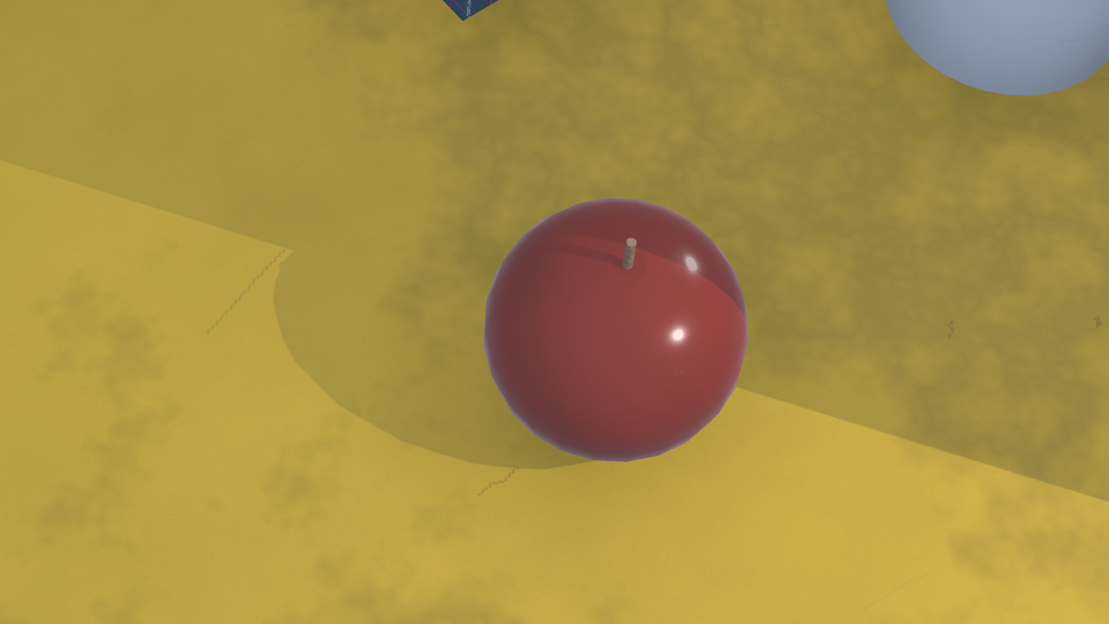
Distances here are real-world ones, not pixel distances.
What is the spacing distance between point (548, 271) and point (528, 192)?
83mm

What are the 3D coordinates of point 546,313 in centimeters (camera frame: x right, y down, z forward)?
(-0.2, 0.0, 53.7)

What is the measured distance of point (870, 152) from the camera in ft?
2.088

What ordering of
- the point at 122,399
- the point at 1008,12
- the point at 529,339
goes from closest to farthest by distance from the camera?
1. the point at 529,339
2. the point at 122,399
3. the point at 1008,12

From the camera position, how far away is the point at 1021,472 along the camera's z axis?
0.587m

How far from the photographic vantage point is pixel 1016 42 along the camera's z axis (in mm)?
630

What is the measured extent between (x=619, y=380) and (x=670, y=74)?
0.463ft

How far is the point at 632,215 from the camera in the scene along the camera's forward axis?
0.550m

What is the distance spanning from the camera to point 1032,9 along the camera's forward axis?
24.30 inches

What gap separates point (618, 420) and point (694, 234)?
0.051m

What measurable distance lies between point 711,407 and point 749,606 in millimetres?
52

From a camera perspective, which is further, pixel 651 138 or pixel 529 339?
pixel 651 138

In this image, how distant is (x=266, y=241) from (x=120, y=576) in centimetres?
10.4

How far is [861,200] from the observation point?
0.628 meters

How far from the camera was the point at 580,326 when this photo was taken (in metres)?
0.534

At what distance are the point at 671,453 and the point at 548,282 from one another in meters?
0.069

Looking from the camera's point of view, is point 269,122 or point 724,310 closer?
point 724,310

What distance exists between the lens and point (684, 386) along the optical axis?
53.9cm

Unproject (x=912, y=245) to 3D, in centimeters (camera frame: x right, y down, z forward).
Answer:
(9.9, -1.8, 62.1)

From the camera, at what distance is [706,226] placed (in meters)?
0.620

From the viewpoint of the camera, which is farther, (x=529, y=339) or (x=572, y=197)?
(x=572, y=197)

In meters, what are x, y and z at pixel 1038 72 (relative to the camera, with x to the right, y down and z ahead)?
(0.138, -0.068, 0.641)

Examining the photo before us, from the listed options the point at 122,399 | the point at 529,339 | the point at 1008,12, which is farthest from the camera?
the point at 1008,12
